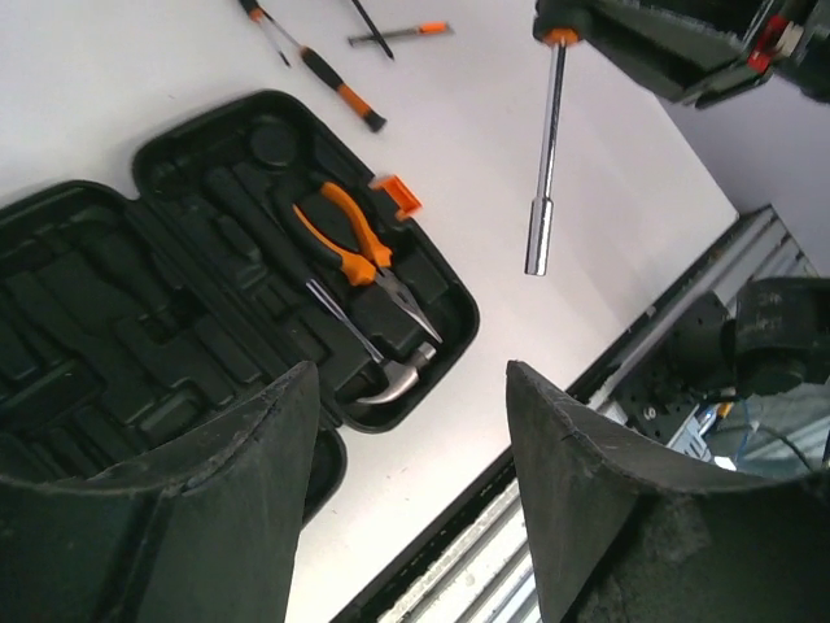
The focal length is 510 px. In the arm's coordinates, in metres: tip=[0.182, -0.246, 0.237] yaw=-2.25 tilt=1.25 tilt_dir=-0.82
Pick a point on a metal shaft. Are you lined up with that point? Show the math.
Metal shaft: at (542, 204)
Going straight down, the gripper lands at: (283, 442)
Gap right in the picture ≈ 0.071 m
Gap up in the picture ≈ 0.087 m
Picture right, in the arm's axes = (cos(yaw), sin(yaw)) = (cos(-2.25), sin(-2.25)) = (-0.628, -0.778)
Picture up, in the arm's axes = (-sin(yaw), cos(yaw)) = (0.778, -0.628)
Move = gap right × picture right + gap up × picture up = 0.071 × (-0.628, -0.778) + 0.087 × (0.778, -0.628) = (0.023, -0.110) m
New position = tip + move = (0.182, -0.246) + (0.023, -0.110) = (0.205, -0.356) m
Length of the move = √(0.023² + (-0.110)²) = 0.112 m
Lined up (within 0.02 m)? 0.112 ≥ 0.02, so no
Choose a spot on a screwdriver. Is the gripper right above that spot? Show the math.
Screwdriver: at (335, 83)
Going straight down, the gripper lands at: (283, 442)
Gap right in the picture ≈ 0.016 m
Gap up in the picture ≈ 0.305 m
Picture right, in the arm's axes = (cos(yaw), sin(yaw)) = (cos(-2.25), sin(-2.25)) = (-0.628, -0.778)
Picture up, in the arm's axes = (-sin(yaw), cos(yaw)) = (0.778, -0.628)
Move = gap right × picture right + gap up × picture up = 0.016 × (-0.628, -0.778) + 0.305 × (0.778, -0.628) = (0.227, -0.204) m
New position = tip + move = (0.182, -0.246) + (0.227, -0.204) = (0.409, -0.450) m
Length of the move = √(0.227² + (-0.204)²) = 0.305 m
Lined up (within 0.02 m)? 0.305 ≥ 0.02, so no
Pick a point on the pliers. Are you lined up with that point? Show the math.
Pliers: at (367, 266)
Going straight down, the gripper lands at: (283, 442)
Gap right in the picture ≈ 0.046 m
Gap up in the picture ≈ 0.127 m
Picture right, in the arm's axes = (cos(yaw), sin(yaw)) = (cos(-2.25), sin(-2.25)) = (-0.628, -0.778)
Picture up, in the arm's axes = (-sin(yaw), cos(yaw)) = (0.778, -0.628)
Move = gap right × picture right + gap up × picture up = 0.046 × (-0.628, -0.778) + 0.127 × (0.778, -0.628) = (0.070, -0.116) m
New position = tip + move = (0.182, -0.246) + (0.070, -0.116) = (0.252, -0.362) m
Length of the move = √(0.070² + (-0.116)²) = 0.135 m
Lined up (within 0.02 m)? 0.135 ≥ 0.02, so no
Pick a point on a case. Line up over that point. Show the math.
Case: at (151, 312)
Going straight down, the gripper lands at: (283, 442)
Gap right in the picture ≈ -0.092 m
Gap up in the picture ≈ 0.076 m
Picture right, in the arm's axes = (cos(yaw), sin(yaw)) = (cos(-2.25), sin(-2.25)) = (-0.628, -0.778)
Picture up, in the arm's axes = (-sin(yaw), cos(yaw)) = (0.778, -0.628)
Move = gap right × picture right + gap up × picture up = -0.092 × (-0.628, -0.778) + 0.076 × (0.778, -0.628) = (0.117, 0.024) m
New position = tip + move = (0.182, -0.246) + (0.117, 0.024) = (0.299, -0.222) m
Length of the move = √(0.117² + 0.024²) = 0.119 m
Already lined up (within 0.02 m)? 0.119 ≥ 0.02, so no
